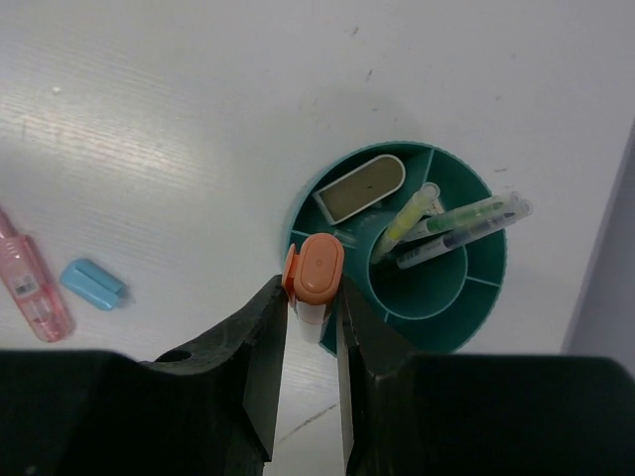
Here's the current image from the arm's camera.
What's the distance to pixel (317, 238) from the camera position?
From the viewpoint of this photo, pixel (317, 238) is 12.7 centimeters away.

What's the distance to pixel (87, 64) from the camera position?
From the viewpoint of this photo, pixel (87, 64) is 28.6 centimeters away.

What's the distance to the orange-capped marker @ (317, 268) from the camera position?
From the viewpoint of this photo, the orange-capped marker @ (317, 268) is 12.2 centimeters away.

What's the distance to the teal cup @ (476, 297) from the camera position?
From the viewpoint of this photo, the teal cup @ (476, 297) is 26.6 centimeters away.

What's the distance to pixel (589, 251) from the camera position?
From the viewpoint of this photo, pixel (589, 251) is 38.2 centimeters away.

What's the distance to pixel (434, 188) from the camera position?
From the viewpoint of this photo, pixel (434, 188) is 17.1 centimeters away.

